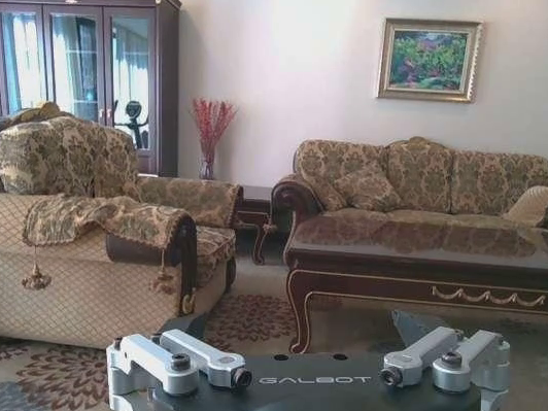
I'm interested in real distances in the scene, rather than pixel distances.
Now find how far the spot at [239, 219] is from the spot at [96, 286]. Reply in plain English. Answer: The real-world distance between the spot at [96, 286] and the spot at [239, 219] is approximately 1.28 meters.
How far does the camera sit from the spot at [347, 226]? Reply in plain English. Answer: Along the camera's viewing axis, the spot at [347, 226] is 2.25 meters out.
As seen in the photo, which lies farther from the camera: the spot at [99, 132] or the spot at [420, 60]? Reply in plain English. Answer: Comparing the spot at [99, 132] with the spot at [420, 60], the object at greater depth is the spot at [420, 60].
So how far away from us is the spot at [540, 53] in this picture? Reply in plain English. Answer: The camera's distance to the spot at [540, 53] comes out to 3.36 meters.
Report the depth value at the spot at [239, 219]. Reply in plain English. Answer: The spot at [239, 219] appears at a camera distance of 2.79 meters.
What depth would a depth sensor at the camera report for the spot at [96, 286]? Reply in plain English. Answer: The range from the camera to the spot at [96, 286] is 1.63 meters.
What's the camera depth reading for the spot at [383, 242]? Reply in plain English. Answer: The camera's distance to the spot at [383, 242] comes out to 1.89 meters.
